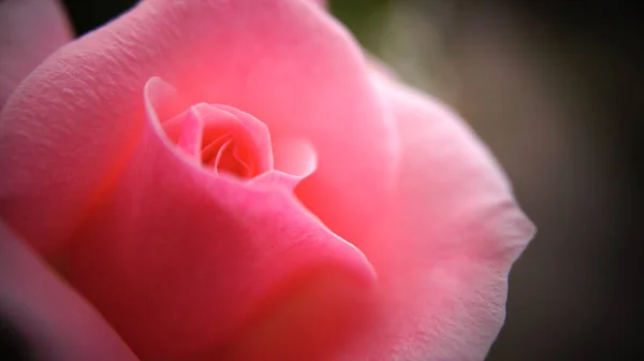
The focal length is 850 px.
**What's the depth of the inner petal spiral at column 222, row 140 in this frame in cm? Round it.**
11 cm

